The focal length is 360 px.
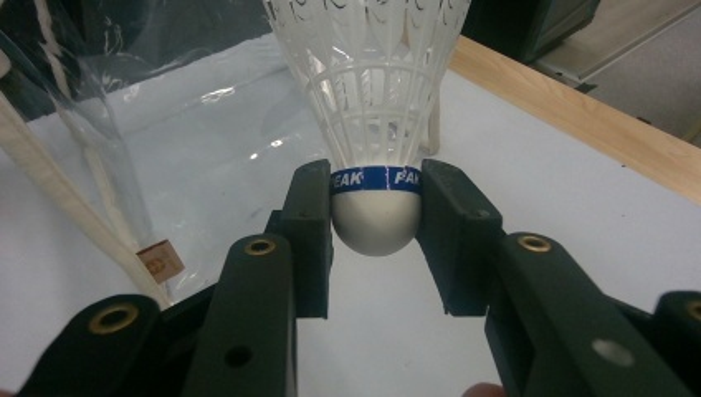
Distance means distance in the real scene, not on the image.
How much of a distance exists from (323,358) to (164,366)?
0.17m

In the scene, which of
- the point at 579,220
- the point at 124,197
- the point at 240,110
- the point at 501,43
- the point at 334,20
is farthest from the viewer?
the point at 501,43

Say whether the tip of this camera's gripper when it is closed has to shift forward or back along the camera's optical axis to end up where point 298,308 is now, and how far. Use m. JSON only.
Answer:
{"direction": "back", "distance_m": 0.030}

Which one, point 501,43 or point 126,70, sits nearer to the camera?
point 126,70

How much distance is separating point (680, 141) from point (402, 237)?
1.288 ft

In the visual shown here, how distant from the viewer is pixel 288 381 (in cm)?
4.7

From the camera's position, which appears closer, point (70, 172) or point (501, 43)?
point (70, 172)

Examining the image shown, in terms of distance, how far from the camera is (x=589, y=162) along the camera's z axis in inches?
11.92

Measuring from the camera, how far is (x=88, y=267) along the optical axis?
25.4cm

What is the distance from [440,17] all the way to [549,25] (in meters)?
1.66

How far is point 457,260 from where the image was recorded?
0.08m

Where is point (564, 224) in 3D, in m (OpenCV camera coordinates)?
(0.160, 0.019, 0.267)

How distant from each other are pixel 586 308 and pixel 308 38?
85mm

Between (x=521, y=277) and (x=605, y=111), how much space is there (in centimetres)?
40.4

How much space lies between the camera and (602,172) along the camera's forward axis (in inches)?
11.63

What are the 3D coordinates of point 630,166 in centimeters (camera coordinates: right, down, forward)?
(25.5, -2.9, 32.4)

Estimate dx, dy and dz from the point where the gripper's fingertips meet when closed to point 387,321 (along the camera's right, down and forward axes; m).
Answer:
(0.015, 0.071, 0.114)

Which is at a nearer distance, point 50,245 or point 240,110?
point 50,245

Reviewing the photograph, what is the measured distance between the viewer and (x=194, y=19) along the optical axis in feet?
1.03

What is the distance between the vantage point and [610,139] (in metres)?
0.35

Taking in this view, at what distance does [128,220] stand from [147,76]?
0.15m

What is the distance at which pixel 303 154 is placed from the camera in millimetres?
318

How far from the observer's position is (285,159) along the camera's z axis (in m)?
0.32

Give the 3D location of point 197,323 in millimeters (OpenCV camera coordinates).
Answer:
(-29, 24, 69)

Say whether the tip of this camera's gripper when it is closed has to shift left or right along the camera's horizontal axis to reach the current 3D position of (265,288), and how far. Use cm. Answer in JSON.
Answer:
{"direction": "left", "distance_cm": 2.3}

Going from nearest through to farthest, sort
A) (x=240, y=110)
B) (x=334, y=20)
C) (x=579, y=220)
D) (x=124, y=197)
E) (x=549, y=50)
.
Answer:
(x=334, y=20) < (x=579, y=220) < (x=124, y=197) < (x=240, y=110) < (x=549, y=50)

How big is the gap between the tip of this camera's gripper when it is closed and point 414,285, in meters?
0.14
